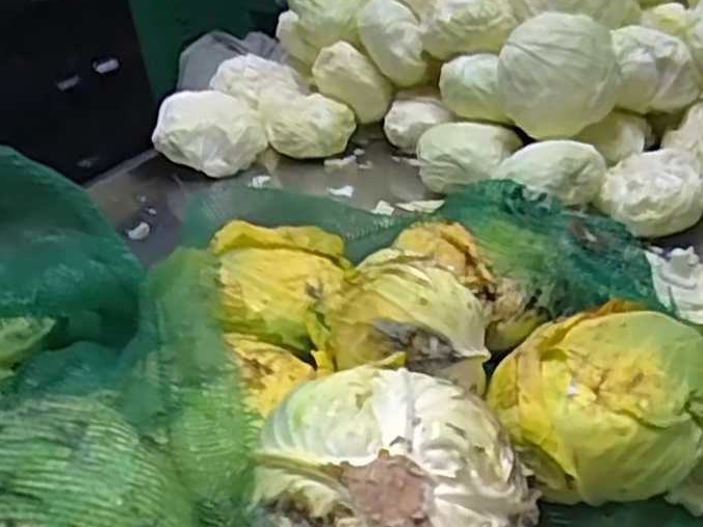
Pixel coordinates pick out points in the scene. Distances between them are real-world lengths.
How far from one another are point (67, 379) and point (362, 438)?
1.153ft

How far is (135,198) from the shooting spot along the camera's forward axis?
140.0cm

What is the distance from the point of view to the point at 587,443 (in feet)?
1.862

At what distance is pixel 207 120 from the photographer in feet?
4.504

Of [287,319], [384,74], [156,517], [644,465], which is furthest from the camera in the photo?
[384,74]

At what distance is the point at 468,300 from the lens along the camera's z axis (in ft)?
2.187

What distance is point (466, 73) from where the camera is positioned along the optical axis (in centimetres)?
122.4

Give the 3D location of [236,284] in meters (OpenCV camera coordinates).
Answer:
(-0.109, 0.021, 0.799)

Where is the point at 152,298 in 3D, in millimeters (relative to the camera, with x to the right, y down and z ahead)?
(-182, 34, 777)

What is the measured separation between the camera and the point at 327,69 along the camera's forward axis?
1409 mm

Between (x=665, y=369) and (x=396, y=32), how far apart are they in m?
0.900

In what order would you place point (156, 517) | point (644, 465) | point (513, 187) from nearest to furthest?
point (156, 517)
point (644, 465)
point (513, 187)

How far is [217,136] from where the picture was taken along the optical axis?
1.371m

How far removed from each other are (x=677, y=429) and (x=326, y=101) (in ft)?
3.296

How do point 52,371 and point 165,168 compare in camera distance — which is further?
point 165,168

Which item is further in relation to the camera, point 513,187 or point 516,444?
point 513,187

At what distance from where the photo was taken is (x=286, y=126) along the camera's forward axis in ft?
4.641

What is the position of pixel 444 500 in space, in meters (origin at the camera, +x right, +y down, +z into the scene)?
(0.060, 0.152, 0.515)

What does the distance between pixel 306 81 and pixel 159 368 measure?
39.34 inches

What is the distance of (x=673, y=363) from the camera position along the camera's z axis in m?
0.584

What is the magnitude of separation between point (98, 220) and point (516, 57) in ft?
1.910

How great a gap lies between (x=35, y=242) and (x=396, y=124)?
1.988ft

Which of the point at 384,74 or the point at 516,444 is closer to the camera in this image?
the point at 516,444
